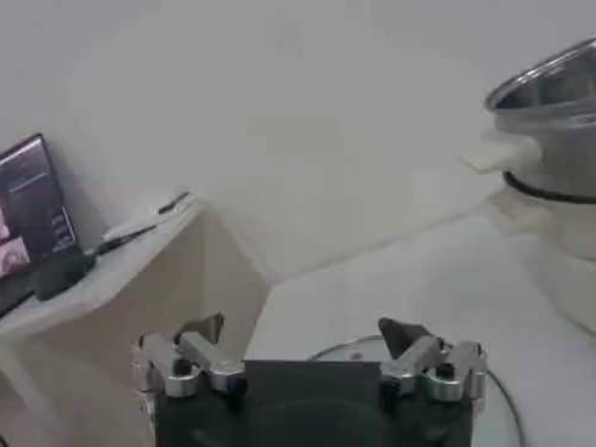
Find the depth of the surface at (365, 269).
68.3 cm.
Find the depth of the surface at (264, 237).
77.0 cm.
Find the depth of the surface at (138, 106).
71.8 cm.
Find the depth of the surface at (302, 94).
67.1 cm.
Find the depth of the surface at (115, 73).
70.5 cm.
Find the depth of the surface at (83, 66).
70.8 cm.
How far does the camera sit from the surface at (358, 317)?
56.5 cm.
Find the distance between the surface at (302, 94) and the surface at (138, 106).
30.2 cm.
